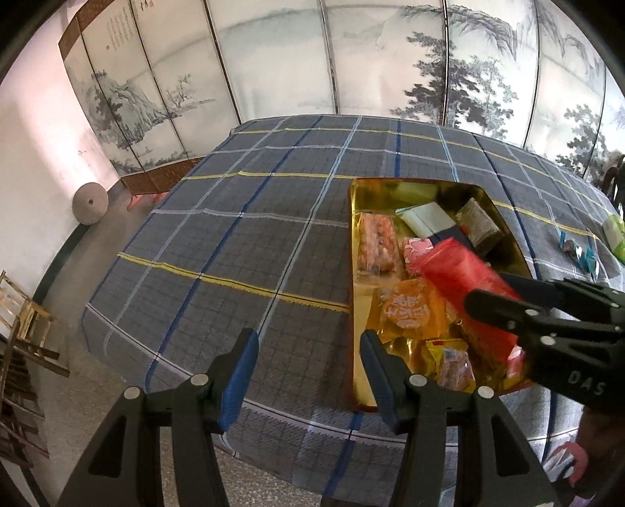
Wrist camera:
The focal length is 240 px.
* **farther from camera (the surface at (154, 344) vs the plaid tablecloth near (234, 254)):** plaid tablecloth near (234, 254)
